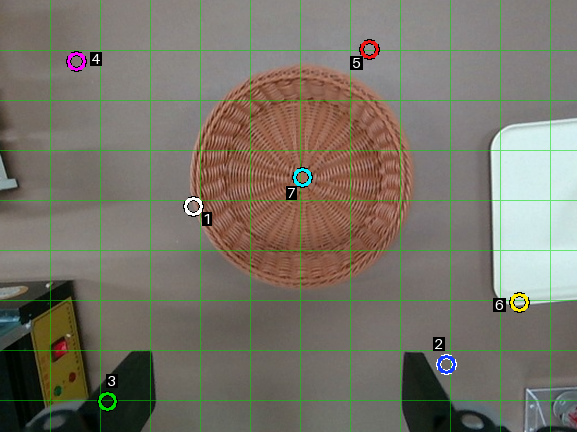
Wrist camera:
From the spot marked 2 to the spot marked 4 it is 705mm.
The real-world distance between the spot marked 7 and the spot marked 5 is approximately 197mm.
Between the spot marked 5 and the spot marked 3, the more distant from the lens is the spot marked 5.
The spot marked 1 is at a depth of 638mm.
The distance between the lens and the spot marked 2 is 644mm.
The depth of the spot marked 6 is 614mm.
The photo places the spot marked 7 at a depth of 603mm.
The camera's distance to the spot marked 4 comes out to 612mm.
